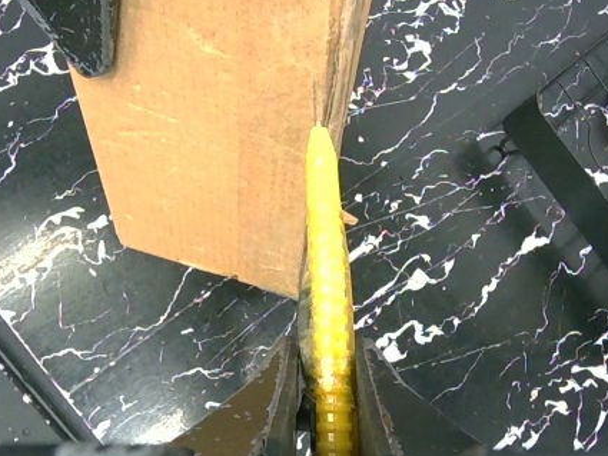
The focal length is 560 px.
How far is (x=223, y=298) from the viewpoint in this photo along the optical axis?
41.2cm

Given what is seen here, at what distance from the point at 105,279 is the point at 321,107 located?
0.278 meters

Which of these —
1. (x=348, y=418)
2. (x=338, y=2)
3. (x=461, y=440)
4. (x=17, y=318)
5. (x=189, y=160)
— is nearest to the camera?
(x=461, y=440)

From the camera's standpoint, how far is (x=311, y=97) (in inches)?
6.93

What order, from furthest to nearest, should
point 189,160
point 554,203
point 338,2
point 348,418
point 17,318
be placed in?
point 554,203 → point 17,318 → point 189,160 → point 338,2 → point 348,418

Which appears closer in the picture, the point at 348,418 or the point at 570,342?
the point at 348,418

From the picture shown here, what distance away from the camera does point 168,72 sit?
19.0cm

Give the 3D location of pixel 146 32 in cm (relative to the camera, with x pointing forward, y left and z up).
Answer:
(18.1, 4.8, 6.0)

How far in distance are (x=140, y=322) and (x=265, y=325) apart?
0.289 feet

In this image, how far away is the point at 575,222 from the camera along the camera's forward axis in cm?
45.4

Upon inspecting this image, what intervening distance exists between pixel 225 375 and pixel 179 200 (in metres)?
0.203

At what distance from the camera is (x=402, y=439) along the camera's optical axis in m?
0.076

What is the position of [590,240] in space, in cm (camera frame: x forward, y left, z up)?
(45.2, -23.7, -1.1)

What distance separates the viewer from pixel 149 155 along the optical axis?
8.74 inches

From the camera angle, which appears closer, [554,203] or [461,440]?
[461,440]

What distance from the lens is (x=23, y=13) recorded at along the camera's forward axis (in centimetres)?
43.3

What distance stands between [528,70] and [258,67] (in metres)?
0.399

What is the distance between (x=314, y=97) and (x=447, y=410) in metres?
0.325

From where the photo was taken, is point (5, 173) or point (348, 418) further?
point (5, 173)

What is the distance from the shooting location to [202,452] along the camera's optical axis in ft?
0.236

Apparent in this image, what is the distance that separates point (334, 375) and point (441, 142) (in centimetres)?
38.1

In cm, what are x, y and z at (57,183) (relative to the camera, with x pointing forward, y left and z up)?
(41.0, 17.5, 3.1)

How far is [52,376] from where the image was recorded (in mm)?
381
